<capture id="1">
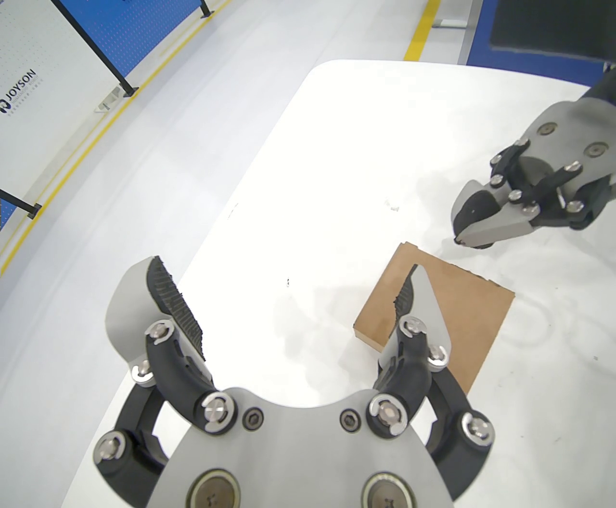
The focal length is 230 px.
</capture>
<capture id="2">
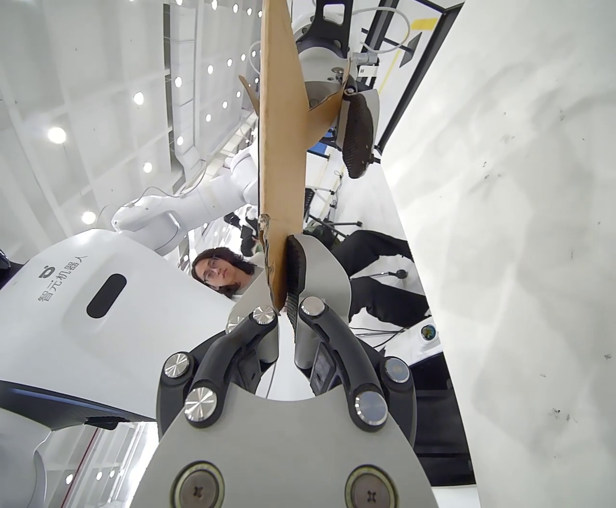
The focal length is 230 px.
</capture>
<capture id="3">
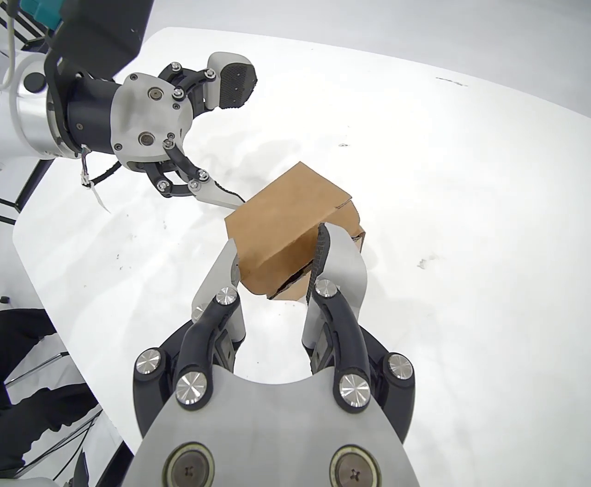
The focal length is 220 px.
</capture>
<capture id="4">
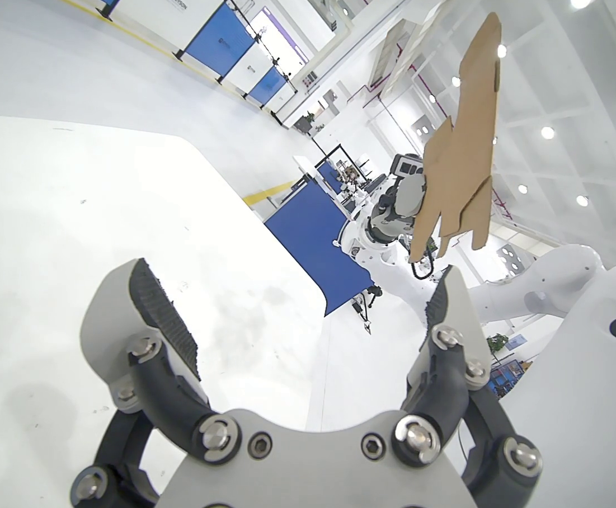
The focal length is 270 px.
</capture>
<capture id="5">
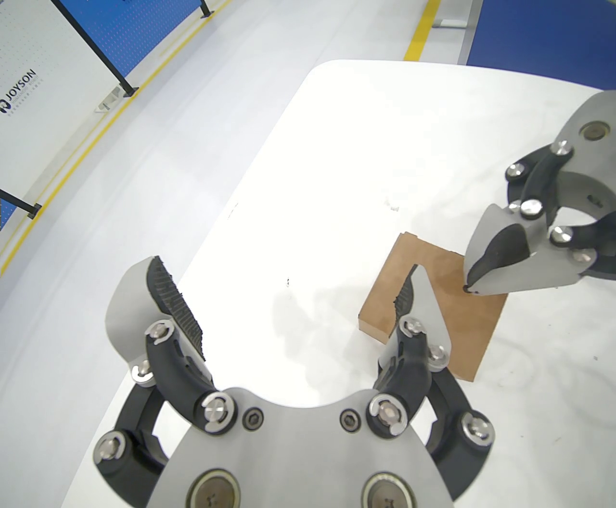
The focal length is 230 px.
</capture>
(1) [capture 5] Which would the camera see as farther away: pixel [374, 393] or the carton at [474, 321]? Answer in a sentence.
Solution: Given pixel [374, 393] and the carton at [474, 321], the farther one from the lens is the carton at [474, 321].
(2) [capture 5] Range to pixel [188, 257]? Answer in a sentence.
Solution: Relative to the camera, pixel [188, 257] sits at a depth of 1.185 m.
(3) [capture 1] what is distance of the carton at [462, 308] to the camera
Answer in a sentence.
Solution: In camera coordinates, the carton at [462, 308] has a depth of 0.158 m.
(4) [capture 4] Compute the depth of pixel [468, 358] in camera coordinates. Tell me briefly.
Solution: Along the camera's viewing axis, pixel [468, 358] is 0.082 m out.
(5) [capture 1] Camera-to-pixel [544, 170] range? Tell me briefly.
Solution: The camera's distance to pixel [544, 170] comes out to 0.142 m.
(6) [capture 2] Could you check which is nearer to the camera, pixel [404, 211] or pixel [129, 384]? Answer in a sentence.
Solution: Between pixel [129, 384] and pixel [404, 211], the nearer to the camera turns out to be pixel [129, 384].
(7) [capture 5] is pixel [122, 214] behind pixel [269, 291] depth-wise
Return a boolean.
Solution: true
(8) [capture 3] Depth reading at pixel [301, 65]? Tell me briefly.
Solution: Along the camera's viewing axis, pixel [301, 65] is 0.319 m out.
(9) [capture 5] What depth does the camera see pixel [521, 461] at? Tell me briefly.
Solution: Pixel [521, 461] appears at a camera distance of 0.167 m.
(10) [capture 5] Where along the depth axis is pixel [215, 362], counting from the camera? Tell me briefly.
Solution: From the lens, pixel [215, 362] is about 0.264 m away.
